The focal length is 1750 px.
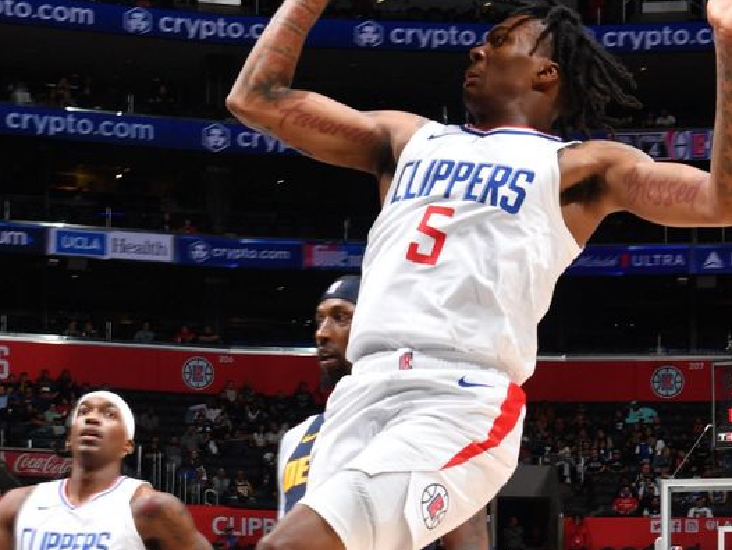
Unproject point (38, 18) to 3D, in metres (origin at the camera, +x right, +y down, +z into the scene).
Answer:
(-6.60, -5.16, 35.02)

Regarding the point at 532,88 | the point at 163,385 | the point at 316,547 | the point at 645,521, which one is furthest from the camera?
the point at 163,385

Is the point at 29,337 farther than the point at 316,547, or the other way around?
the point at 29,337

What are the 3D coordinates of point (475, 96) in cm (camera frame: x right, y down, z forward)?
(30, -49, 478)

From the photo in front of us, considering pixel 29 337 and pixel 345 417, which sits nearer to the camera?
pixel 345 417

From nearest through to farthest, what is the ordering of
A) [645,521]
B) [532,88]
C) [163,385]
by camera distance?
[532,88] < [645,521] < [163,385]

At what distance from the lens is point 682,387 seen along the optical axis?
114 ft

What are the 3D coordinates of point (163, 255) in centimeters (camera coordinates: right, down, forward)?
(-409, -39, 3525)

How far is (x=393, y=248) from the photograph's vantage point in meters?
4.52

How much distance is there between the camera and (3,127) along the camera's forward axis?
34741 millimetres

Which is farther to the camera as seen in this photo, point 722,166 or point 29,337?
point 29,337

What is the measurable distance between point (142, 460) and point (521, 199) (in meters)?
26.7

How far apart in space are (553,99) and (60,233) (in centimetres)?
3044

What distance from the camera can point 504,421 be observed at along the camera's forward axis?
4.38 m

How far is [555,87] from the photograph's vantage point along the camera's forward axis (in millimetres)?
4860

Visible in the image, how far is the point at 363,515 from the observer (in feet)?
13.3

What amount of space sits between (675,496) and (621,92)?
74.0 ft

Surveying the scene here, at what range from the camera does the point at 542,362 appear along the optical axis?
117ft

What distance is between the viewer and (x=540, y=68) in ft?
15.9

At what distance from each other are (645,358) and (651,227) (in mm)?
3568

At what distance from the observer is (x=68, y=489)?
695 cm

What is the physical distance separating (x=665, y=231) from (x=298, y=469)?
3116 cm

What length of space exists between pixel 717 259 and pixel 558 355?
12.2 feet
